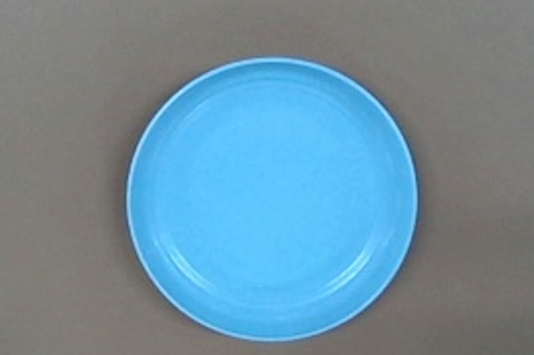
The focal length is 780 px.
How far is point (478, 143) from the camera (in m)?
0.55
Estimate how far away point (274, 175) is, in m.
0.55
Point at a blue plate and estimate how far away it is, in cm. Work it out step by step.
Location: (272, 183)
Opposite edges: (127, 199), (416, 199)
Size in pixels = 416 − 127 = 289 px
Physical size ≈ 19.9 cm
Depth = focal length × physical size / size in pixels = 780 × 19.9 / 289 = 53.7 cm
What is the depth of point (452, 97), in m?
0.54
